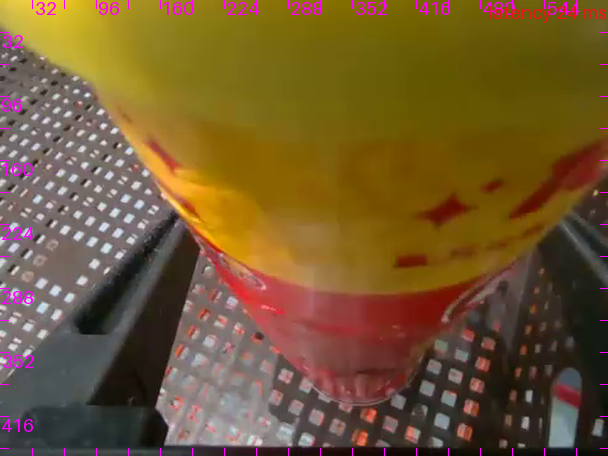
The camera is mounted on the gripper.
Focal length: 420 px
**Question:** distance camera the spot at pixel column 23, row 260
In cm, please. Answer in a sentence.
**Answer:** The depth of the spot at pixel column 23, row 260 is 26.9 cm.

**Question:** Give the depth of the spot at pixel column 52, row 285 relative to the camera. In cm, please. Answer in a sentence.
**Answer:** The spot at pixel column 52, row 285 sits 25.9 cm from the camera.

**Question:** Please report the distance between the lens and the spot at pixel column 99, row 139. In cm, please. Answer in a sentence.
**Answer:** The spot at pixel column 99, row 139 is at a depth of 29.7 cm.

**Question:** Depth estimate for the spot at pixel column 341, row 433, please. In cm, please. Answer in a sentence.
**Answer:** The scene depth at the spot at pixel column 341, row 433 is 20.4 cm.

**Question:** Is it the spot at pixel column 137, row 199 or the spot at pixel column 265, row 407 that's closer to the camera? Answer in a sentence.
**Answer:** Between the spot at pixel column 137, row 199 and the spot at pixel column 265, row 407, the lens is nearest to the spot at pixel column 265, row 407.

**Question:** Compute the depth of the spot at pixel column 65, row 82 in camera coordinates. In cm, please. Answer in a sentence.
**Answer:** Measured from the camera, the spot at pixel column 65, row 82 is 31.7 cm away.

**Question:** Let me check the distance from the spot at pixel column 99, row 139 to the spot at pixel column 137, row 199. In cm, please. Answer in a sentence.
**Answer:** The Euclidean distance from the spot at pixel column 99, row 139 to the spot at pixel column 137, row 199 measures 5.7 cm.

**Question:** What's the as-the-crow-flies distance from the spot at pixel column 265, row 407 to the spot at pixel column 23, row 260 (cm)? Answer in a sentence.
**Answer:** The distance from the spot at pixel column 265, row 407 to the spot at pixel column 23, row 260 is 17.8 cm.

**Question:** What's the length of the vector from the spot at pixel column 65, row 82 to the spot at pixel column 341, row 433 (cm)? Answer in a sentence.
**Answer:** The vector from the spot at pixel column 65, row 82 to the spot at pixel column 341, row 433 has a length of 30.5 cm.

